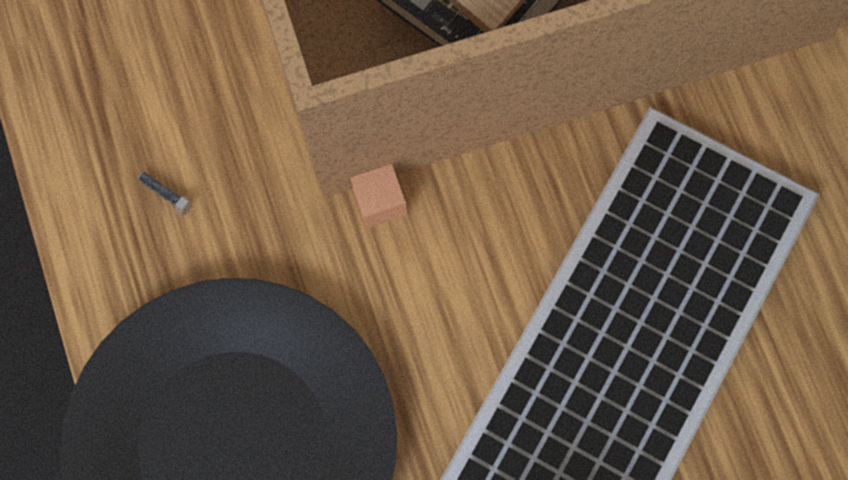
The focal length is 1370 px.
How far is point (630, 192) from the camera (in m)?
0.94
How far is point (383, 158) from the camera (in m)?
0.92
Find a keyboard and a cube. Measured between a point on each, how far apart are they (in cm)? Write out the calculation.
Keyboard: pixel (639, 315), depth: about 91.4 cm
Cube: pixel (379, 195), depth: about 92.6 cm
Gap in the image plane: about 19.1 cm
Depth gap = 92.6 - 91.4 = 1.2 cm
Total distance = sqrt(gap in the image plane^2 + depth gap^2) = sqrt(19.1^2 + 1.2^2) = 19.1 cm
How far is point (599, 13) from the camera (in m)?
0.81
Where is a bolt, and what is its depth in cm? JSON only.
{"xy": [167, 194], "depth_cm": 95.0}
